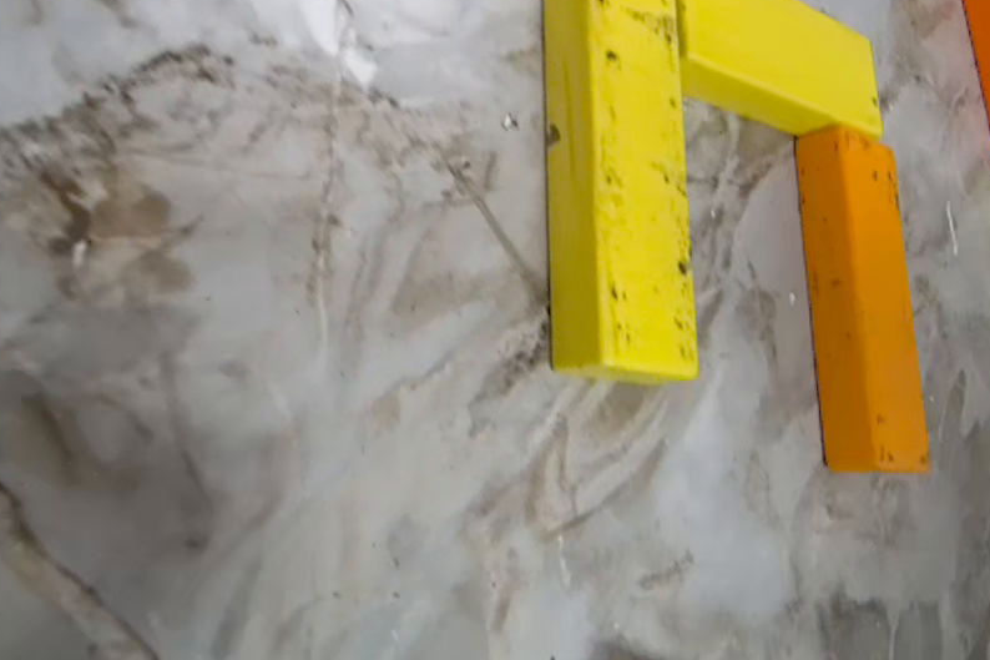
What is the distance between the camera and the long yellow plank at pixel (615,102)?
17.3 centimetres

